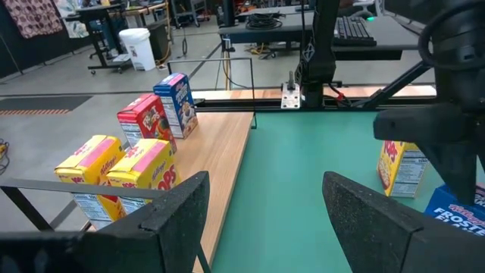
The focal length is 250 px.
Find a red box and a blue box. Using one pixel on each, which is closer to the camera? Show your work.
Red box: at (142, 117), depth ≈ 40.0 cm
Blue box: at (172, 88), depth ≈ 47.7 cm
Comparison: 40.0 < 47.7
Answer: red box
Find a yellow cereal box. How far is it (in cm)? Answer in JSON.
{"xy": [85, 167], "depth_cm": 28.0}
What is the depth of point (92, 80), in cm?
371.3
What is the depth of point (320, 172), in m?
0.47
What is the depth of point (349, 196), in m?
0.08
